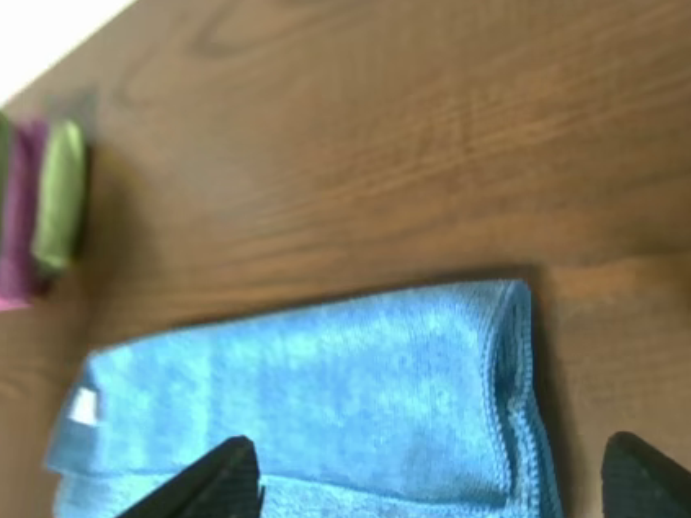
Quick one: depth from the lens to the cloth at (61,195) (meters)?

0.431

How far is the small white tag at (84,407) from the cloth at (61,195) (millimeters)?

199

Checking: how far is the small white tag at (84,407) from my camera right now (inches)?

13.0

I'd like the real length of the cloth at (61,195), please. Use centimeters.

13.4

